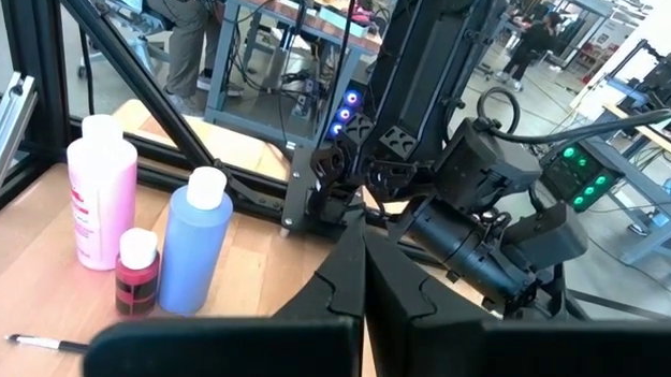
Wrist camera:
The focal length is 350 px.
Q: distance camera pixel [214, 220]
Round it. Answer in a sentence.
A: Looking through the camera, pixel [214, 220] is about 28 centimeters away.
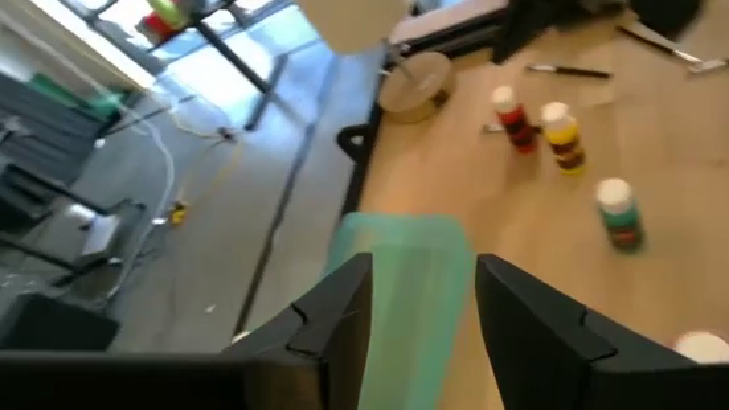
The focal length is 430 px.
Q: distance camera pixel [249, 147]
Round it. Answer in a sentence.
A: Looking through the camera, pixel [249, 147] is about 288 centimeters away.
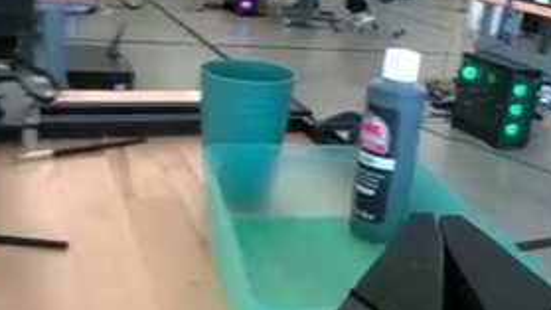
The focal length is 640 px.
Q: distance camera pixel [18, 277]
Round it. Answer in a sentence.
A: Looking through the camera, pixel [18, 277] is about 47 centimeters away.
